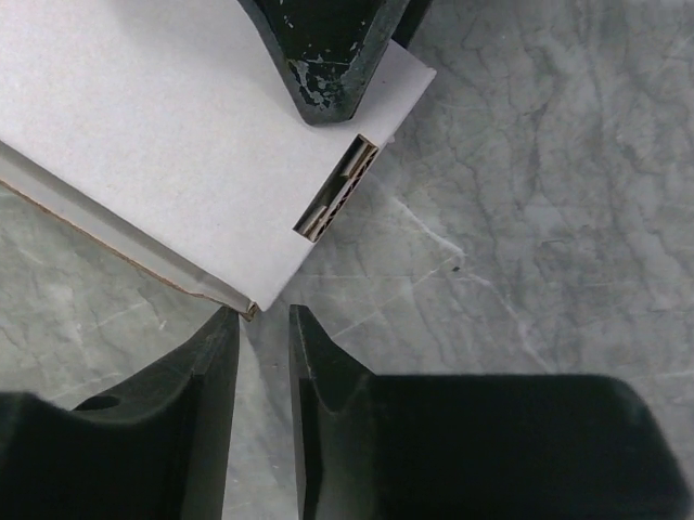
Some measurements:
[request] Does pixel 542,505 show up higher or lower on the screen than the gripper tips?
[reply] lower
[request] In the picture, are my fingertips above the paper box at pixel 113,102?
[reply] no
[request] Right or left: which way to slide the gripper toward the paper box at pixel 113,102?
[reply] left
